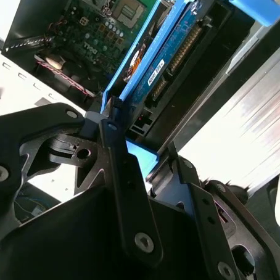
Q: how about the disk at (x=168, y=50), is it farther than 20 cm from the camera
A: No.
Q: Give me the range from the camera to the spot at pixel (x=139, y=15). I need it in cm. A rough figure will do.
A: Roughly 39 cm.
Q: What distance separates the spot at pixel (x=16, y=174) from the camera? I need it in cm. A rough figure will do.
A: Roughly 7 cm.
